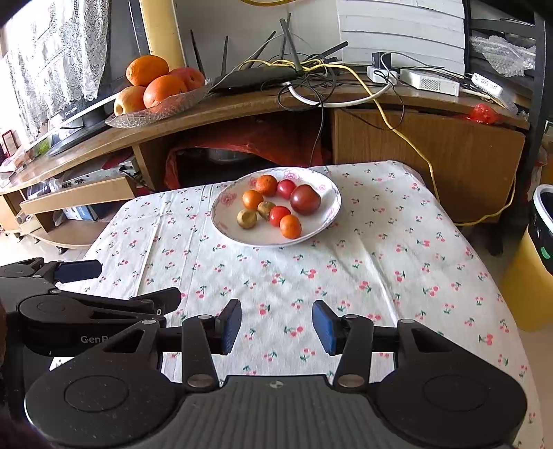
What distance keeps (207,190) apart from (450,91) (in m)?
0.554

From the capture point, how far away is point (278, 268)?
30.8 centimetres

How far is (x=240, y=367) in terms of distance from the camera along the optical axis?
22.2 cm

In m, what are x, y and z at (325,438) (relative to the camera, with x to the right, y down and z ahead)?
(0.009, 0.038, 0.038)

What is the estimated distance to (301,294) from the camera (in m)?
0.276

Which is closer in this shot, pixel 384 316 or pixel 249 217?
pixel 384 316

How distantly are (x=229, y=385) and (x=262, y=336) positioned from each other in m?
0.201

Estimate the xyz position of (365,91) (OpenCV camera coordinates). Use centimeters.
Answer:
(15.4, -26.8, 37.7)

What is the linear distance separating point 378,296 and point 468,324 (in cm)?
10.7

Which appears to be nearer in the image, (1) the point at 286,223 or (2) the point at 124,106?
(1) the point at 286,223

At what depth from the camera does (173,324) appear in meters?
0.260

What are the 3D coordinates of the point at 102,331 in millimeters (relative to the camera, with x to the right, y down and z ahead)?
(-92, 47, 106)

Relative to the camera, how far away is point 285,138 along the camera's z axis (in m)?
0.540

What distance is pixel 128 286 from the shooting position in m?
0.306

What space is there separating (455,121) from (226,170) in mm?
492

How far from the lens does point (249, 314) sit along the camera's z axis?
0.267 m

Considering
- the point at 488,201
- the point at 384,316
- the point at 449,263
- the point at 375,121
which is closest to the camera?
the point at 384,316

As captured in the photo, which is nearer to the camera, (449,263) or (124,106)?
(449,263)

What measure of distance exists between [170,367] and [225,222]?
20.7cm

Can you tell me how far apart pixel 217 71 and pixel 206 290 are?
2.236 ft

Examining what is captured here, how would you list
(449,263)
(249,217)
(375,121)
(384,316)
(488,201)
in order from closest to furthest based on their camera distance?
(384,316) < (449,263) < (249,217) < (375,121) < (488,201)

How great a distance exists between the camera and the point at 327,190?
0.366 m

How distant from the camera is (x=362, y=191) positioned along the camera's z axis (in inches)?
15.35
